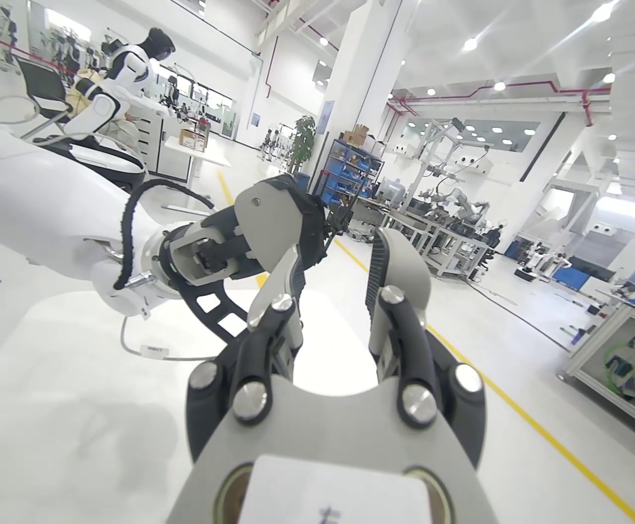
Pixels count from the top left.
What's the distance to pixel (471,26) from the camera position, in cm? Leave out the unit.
418.0
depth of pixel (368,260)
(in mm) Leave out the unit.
3354
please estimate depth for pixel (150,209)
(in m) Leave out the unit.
2.172
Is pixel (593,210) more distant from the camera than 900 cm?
No
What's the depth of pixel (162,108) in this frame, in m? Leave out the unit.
2.178
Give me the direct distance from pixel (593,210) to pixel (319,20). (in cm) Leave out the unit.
808.8
